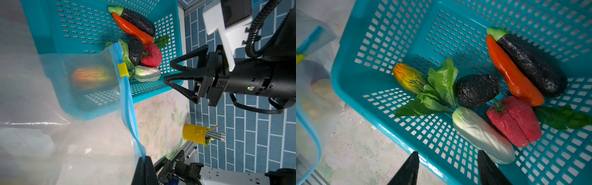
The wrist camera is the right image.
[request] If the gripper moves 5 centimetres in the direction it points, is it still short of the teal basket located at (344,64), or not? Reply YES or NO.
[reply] YES
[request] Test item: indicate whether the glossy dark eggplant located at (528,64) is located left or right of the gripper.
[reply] right
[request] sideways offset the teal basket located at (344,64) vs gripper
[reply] left by 146 millimetres
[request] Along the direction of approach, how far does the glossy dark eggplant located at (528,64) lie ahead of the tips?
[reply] 100 millimetres
